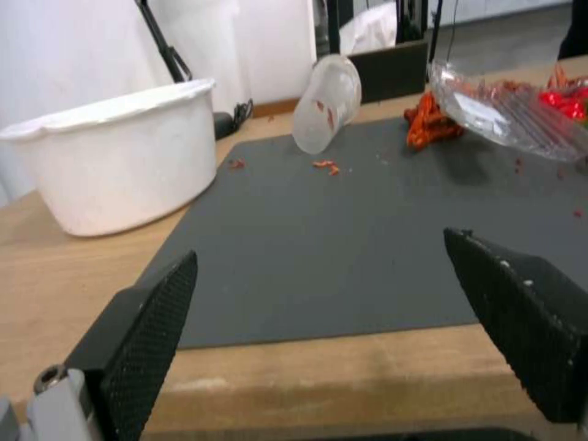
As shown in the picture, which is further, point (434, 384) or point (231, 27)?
point (231, 27)

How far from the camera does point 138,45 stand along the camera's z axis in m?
0.749

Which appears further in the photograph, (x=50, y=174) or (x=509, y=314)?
(x=50, y=174)

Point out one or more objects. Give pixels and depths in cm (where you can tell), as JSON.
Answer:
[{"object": "large white bowl", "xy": [117, 162], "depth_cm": 29.7}, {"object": "dark grey mat", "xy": [306, 245], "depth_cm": 24.4}, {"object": "clear tray", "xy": [508, 113]}, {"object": "clear plastic cup", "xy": [324, 106]}]

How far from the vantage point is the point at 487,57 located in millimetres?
2366

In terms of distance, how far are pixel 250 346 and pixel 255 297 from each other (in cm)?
3.4

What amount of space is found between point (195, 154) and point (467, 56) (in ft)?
8.874

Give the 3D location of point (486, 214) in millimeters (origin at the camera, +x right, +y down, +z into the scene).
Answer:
(151, -6, 231)

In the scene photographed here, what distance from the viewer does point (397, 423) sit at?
148 millimetres

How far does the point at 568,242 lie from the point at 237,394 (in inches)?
8.62

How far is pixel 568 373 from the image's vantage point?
0.067 metres

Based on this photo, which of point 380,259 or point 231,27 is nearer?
point 380,259

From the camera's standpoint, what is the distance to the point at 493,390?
0.136m

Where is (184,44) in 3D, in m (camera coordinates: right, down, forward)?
(-0.275, -0.339, 0.745)

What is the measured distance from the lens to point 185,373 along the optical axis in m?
0.166

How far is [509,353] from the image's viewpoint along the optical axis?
0.085 meters

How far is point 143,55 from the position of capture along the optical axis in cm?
75.6

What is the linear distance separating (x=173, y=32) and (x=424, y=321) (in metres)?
0.792
